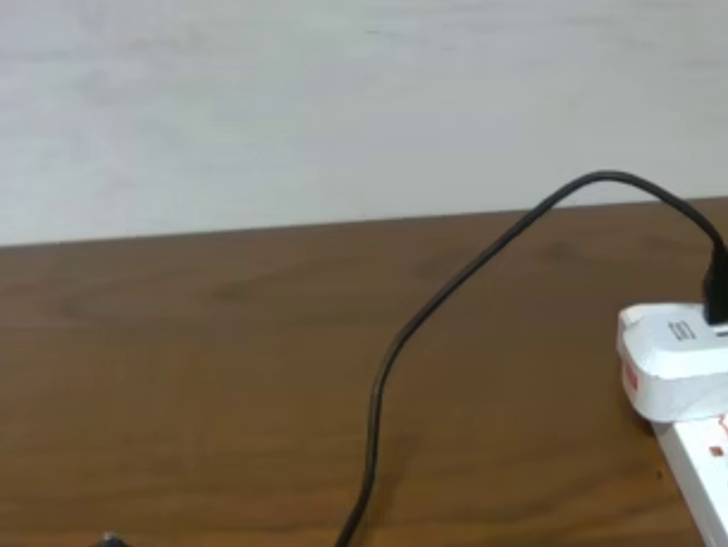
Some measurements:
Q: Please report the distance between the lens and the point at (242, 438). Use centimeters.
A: 40.2 cm.
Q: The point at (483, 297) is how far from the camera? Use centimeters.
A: 50.1 cm.
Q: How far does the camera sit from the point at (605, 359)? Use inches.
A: 16.6 in.
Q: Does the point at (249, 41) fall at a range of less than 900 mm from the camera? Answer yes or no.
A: Yes.
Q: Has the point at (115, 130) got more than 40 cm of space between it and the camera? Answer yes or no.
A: Yes.
